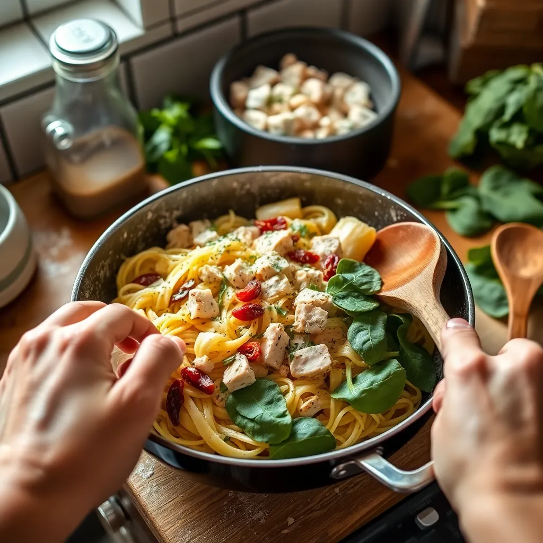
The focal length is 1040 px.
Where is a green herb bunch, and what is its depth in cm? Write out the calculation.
Location: (178, 139)
Edges: (142, 111), (215, 167)
Span in the image = √((215 - 142)² + (167 - 111)²) = 92 px
Physical span ≈ 8.2 cm
Depth = focal length × physical span / span in the image = 1040 × 8.2 / 92 = 92.7 cm
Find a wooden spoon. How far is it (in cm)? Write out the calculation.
Location: (411, 272)
Edges: (394, 225), (439, 351)
Span in the image = √((439 - 394)² + (351 - 225)²) = 134 px
Physical span ≈ 9.8 cm
Depth = focal length × physical span / span in the image = 1040 × 9.8 / 134 = 76.1 cm
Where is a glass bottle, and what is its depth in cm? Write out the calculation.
Location: (90, 123)
Edges: (81, 19), (100, 212)
Span in the image = √((100 - 81)² + (212 - 19)²) = 194 px
Physical span ≈ 16.1 cm
Depth = focal length × physical span / span in the image = 1040 × 16.1 / 194 = 86.3 cm
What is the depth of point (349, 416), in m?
0.732
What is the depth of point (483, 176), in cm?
92.6
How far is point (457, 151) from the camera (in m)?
0.946
